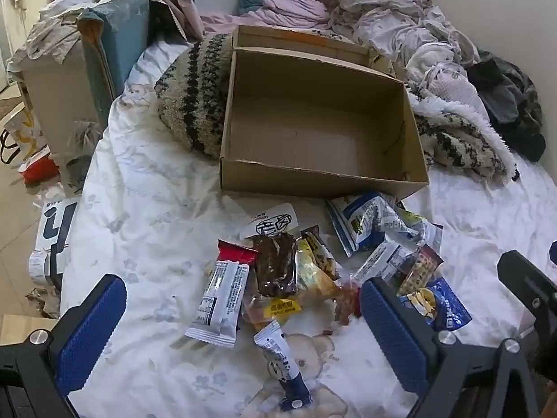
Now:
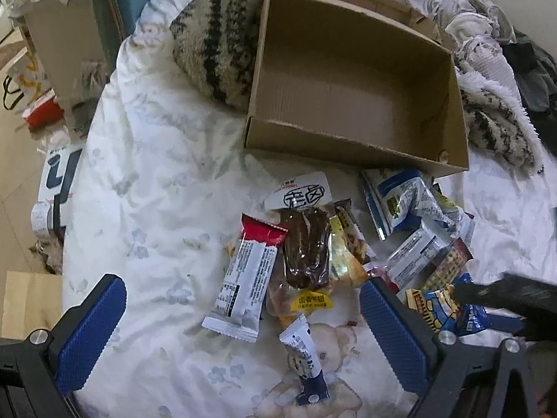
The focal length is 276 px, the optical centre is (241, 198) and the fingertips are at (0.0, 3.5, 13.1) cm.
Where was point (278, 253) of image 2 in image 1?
[251, 271]
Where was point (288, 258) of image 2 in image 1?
[259, 273]
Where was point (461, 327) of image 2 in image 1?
[441, 325]
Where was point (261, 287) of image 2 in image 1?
[236, 298]
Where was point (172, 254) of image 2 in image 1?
[159, 279]
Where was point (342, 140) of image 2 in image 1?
[301, 171]
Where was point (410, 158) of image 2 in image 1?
[369, 180]
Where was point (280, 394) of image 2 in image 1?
[263, 401]
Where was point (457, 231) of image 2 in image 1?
[422, 239]
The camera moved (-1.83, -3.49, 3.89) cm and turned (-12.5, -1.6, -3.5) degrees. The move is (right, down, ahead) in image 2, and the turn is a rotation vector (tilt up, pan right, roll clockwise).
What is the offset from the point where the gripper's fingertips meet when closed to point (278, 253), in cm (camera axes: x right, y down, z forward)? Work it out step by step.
Match in image 1: (251, 271)
Lens distortion: small
Corrected for the turn = (251, 271) rotated by (12.5, 1.6, 3.5) degrees = (256, 210)
Disparity in y = 210 - 253 = -43 px
Pixels from centre = 210 - 198 = 12 px
Depth = (focal length · move down - pixels from centre · move ahead) / disparity = (276 · (-3.49) - 12 · 3.89) / (-43) = (-963.24 - 46.68) / (-43) = -1009.92 / (-43) = 23.5 cm
Right of the camera = (x - centre x) · depth / focal length = (278 - 241) · 23.5 / 276 = 3.2 cm
Down from the camera = (y - centre y) · depth / focal length = (253 - 198) · 23.5 / 276 = 4.7 cm
From the fingertips = (right, down, depth) - fingertips = (3.2, 4.7, 23.5) - (0.0, 3.5, 13.1) = (3.2, 1.2, 10.4) cm
Would the fingertips close on that exact spot? no
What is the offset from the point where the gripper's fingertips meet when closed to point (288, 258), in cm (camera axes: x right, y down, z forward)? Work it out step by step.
Match in image 1: (259, 273)
Lens distortion: small
Corrected for the turn = (259, 273) rotated by (12.5, 1.6, 3.5) degrees = (263, 212)
Disparity in y = 212 - 258 = -46 px
Pixels from centre = 212 - 198 = 14 px
Depth = (focal length · move down - pixels from centre · move ahead) / disparity = (276 · (-3.49) - 14 · 3.89) / (-46) = (-963.24 - 54.46) / (-46) = -1017.7 / (-46) = 22.1 cm
Right of the camera = (x - centre x) · depth / focal length = (288 - 241) · 22.1 / 276 = 3.8 cm
Down from the camera = (y - centre y) · depth / focal length = (258 - 198) · 22.1 / 276 = 4.8 cm
From the fingertips = (right, down, depth) - fingertips = (3.8, 4.8, 22.1) - (0.0, 3.5, 13.1) = (3.8, 1.3, 9.0) cm
Would the fingertips close on that exact spot? no
